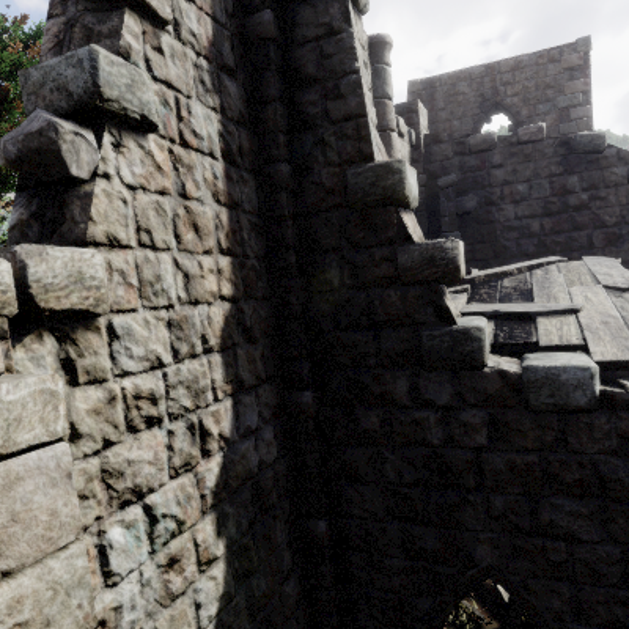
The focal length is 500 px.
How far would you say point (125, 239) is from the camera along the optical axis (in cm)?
379

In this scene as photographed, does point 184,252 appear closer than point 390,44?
Yes

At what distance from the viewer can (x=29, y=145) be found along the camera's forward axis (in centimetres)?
335

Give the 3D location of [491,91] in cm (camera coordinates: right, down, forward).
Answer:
(626, -785, 1895)

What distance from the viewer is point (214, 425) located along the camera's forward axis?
464 cm

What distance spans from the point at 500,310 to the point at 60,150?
599cm

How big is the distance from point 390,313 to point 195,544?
127 inches

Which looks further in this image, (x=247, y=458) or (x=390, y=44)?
(x=390, y=44)

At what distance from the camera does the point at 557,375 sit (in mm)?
5168

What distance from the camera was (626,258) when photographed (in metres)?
13.0

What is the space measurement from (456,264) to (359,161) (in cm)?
162

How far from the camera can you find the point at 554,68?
18.3m

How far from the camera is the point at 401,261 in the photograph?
5.75 m

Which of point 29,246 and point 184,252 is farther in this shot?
point 184,252

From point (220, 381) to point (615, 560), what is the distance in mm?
4446

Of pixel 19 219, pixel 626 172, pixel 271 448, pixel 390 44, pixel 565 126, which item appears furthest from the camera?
pixel 565 126

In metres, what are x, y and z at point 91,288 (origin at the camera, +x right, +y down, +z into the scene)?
(-1.48, -0.16, 3.29)

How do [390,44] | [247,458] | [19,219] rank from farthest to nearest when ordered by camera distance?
[390,44] > [247,458] > [19,219]

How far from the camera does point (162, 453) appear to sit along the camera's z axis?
3.93m

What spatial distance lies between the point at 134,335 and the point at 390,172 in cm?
339

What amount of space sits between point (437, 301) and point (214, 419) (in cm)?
274

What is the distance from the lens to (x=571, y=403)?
5.15 m

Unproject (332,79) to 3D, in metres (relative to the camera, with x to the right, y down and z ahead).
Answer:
(0.19, -2.64, 5.95)
